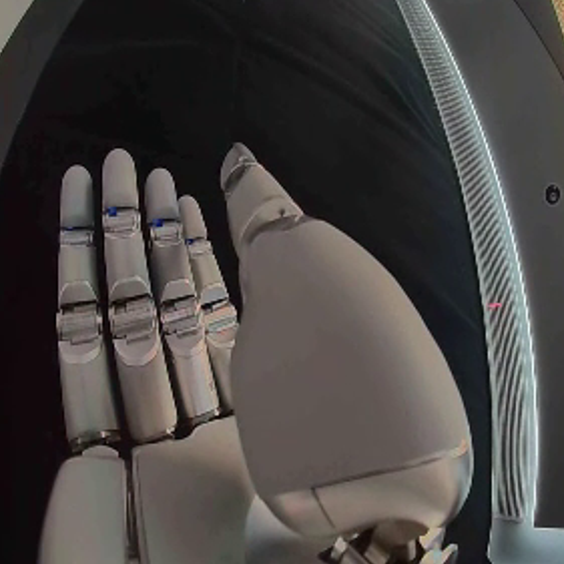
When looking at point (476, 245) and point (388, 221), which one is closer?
point (388, 221)

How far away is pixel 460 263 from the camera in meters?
1.073

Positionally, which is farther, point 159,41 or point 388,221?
point 388,221

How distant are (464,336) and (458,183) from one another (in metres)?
0.710

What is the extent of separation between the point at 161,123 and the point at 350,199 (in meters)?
0.561

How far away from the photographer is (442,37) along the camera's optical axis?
4.891 feet

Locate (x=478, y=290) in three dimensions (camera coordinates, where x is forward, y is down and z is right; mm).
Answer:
(1113, 47, 941)

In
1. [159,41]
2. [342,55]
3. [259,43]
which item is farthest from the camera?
[342,55]

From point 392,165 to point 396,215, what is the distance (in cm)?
19.0

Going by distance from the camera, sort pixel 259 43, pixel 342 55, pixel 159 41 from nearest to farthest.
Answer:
pixel 159 41 < pixel 259 43 < pixel 342 55

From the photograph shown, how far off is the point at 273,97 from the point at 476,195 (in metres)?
1.136

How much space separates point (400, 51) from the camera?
140.4cm

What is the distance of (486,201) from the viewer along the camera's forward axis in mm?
1152

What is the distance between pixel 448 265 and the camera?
3.318ft

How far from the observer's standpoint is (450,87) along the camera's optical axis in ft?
4.582

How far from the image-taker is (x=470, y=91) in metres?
1.314

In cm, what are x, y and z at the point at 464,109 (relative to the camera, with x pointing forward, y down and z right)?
(132.1, -82.3, 114.0)

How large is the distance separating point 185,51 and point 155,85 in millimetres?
162

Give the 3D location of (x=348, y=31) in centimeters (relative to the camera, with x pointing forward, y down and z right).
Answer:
(113.2, -101.9, 35.4)

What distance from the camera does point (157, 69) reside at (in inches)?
22.80

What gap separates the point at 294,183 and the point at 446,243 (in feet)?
2.485

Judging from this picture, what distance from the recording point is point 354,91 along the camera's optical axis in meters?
0.985

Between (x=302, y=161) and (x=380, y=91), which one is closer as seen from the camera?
(x=302, y=161)
